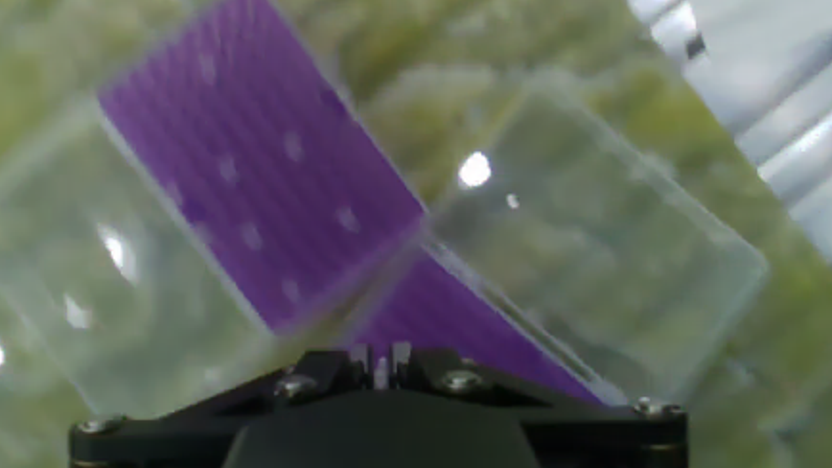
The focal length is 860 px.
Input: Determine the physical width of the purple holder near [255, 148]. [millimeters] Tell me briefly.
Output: To grasp the purple holder near [255, 148], the gripper must open about 78 millimeters.
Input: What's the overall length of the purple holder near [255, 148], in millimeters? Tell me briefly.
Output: Tip to tip, the purple holder near [255, 148] measures about 123 millimeters.
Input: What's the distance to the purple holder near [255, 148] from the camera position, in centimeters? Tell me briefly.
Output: From the viewpoint of this photo, the purple holder near [255, 148] is 34.8 centimeters away.
